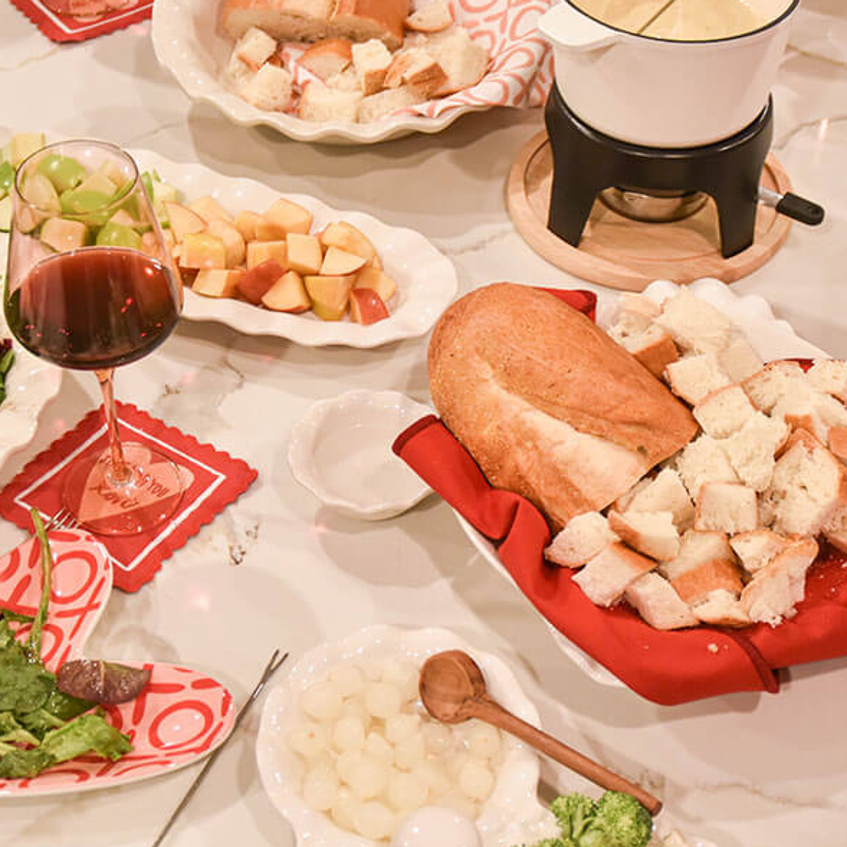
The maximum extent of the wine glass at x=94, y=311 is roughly 22 centimetres.
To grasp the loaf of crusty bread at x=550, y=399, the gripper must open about 11 centimetres.
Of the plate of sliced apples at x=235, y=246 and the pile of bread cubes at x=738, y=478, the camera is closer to the pile of bread cubes.
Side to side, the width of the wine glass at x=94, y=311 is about 10 centimetres.
